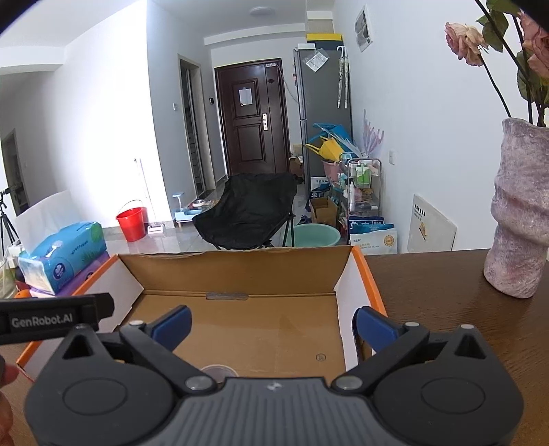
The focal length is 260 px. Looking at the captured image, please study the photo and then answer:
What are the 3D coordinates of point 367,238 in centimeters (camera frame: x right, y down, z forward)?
(53.5, -5.2, 143.5)

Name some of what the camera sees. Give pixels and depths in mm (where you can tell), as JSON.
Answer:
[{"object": "dark brown wood-grain table", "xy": [446, 292], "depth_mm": 288}, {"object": "mottled pink vase", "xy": [518, 213]}]

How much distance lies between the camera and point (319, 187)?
245.5 centimetres

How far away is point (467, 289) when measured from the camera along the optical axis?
285mm

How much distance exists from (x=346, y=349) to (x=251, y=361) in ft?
0.31

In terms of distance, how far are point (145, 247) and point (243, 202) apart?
139.0cm

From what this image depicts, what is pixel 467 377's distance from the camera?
0.05 m

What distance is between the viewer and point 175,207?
2673mm

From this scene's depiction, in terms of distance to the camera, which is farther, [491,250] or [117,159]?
[117,159]

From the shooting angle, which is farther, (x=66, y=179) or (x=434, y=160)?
(x=66, y=179)

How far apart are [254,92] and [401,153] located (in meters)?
3.43

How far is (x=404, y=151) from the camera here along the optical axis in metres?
1.23

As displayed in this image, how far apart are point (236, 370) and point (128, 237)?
108.44 inches

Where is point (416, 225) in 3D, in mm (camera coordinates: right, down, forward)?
(707, -111, 1152)

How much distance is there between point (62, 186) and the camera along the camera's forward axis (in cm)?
244.5

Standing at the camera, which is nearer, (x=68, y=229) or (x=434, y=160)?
(x=68, y=229)

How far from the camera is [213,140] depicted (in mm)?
3813

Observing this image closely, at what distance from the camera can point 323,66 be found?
2.14 meters
